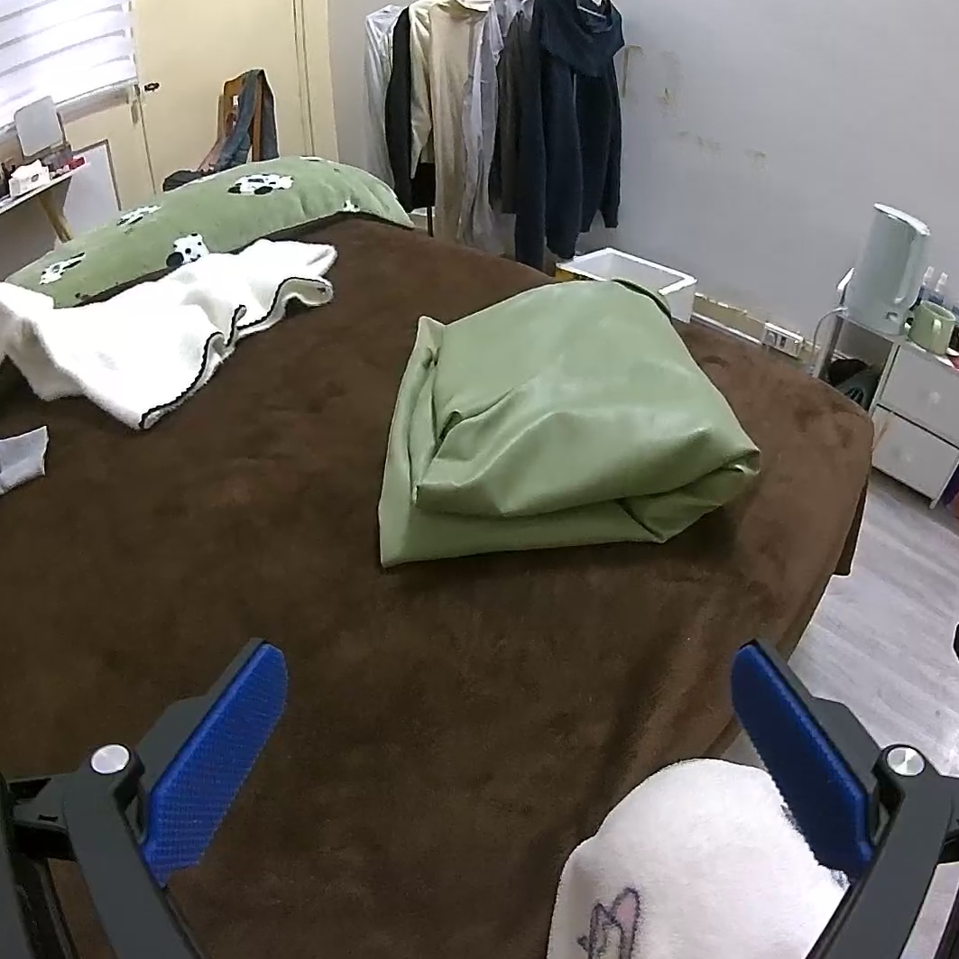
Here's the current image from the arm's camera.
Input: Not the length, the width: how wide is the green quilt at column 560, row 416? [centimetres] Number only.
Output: 28
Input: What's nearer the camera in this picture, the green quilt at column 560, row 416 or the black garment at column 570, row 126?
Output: green quilt
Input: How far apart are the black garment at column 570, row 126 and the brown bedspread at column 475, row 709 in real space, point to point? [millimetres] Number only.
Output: 1363
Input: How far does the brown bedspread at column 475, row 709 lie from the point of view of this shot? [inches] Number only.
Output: 13
